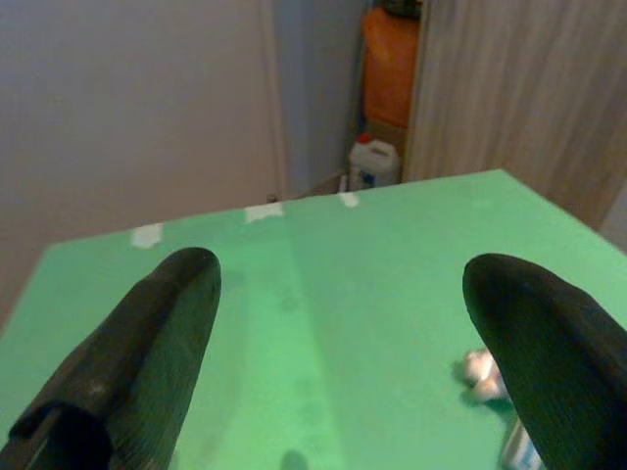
**At what distance from the camera does the spot at pixel (272, 408) appear? Spell it out.**
Twenty-eight centimetres.

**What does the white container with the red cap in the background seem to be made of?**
Plastic, by the look of it

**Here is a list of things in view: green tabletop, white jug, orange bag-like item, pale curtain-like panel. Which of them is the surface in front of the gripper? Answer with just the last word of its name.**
Tabletop

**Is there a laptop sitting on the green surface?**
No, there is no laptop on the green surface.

**The spot at pixel (570, 245) is how far from the camera? Spell it out.**
Forty-three centimetres.

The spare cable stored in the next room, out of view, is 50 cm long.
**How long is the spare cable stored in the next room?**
The spare cable is 50 cm long.

**camera distance: the spot at pixel (518, 213) less than the point at (479, 366)?**
No.

